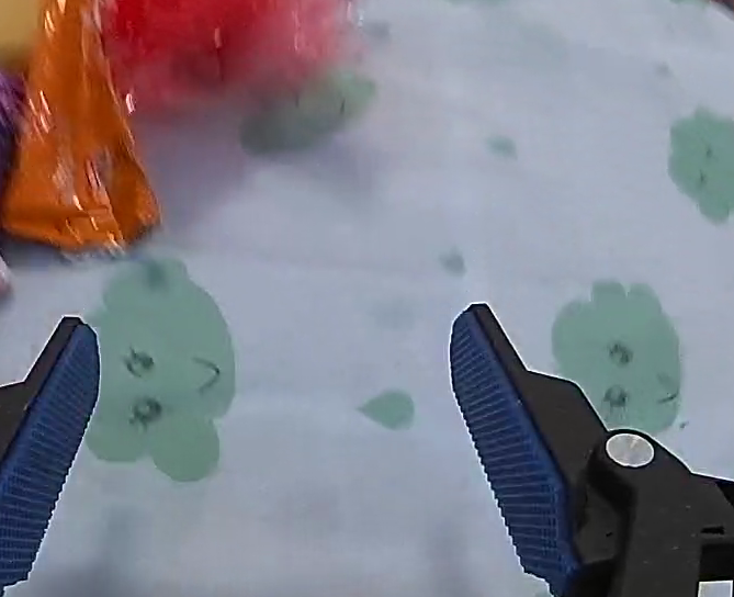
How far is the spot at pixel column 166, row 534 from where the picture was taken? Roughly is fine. Roughly 14 centimeters.
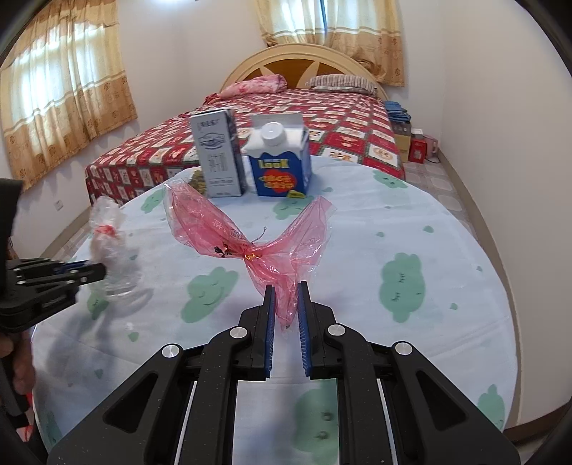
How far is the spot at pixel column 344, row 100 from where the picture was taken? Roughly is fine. Roughly 112 centimeters.
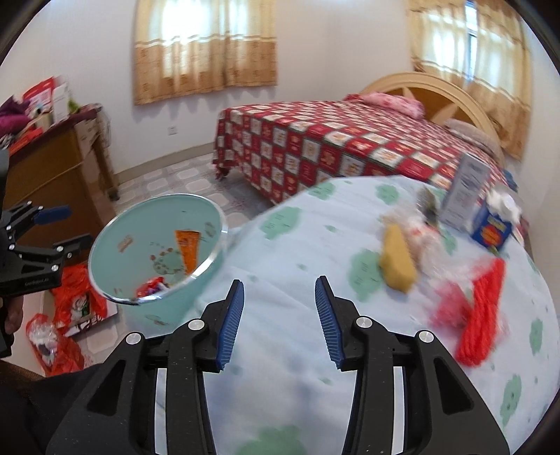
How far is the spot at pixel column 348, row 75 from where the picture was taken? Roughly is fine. Roughly 223 centimeters.
